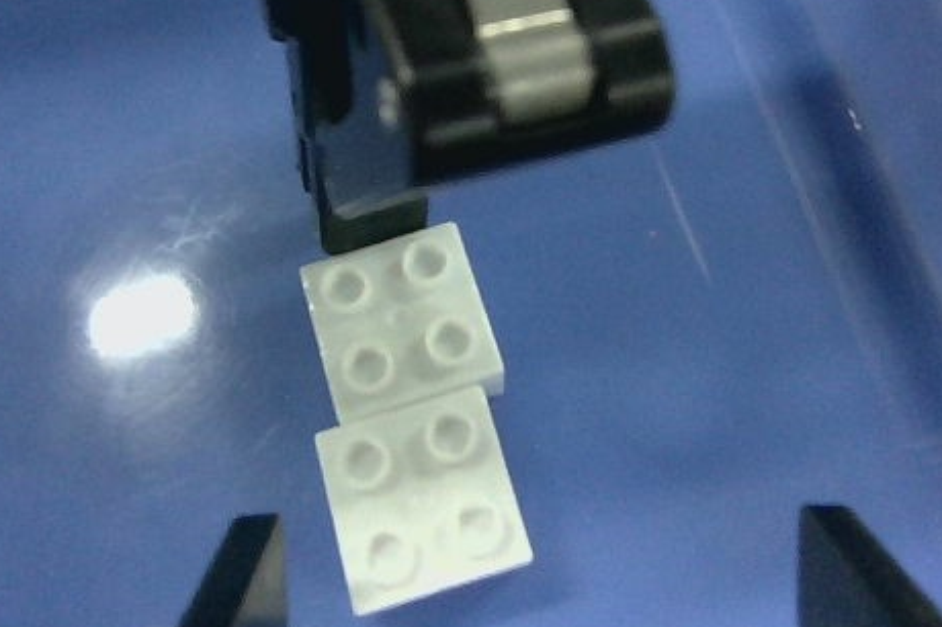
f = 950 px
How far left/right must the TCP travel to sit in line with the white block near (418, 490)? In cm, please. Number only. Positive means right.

-2.0

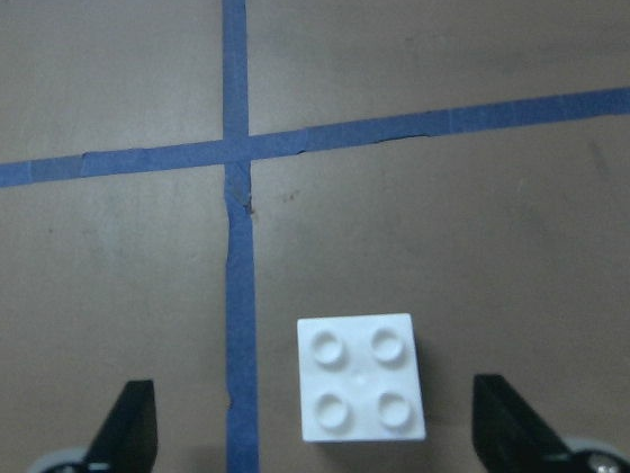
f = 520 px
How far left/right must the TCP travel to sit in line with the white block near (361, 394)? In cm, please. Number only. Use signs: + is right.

1.2

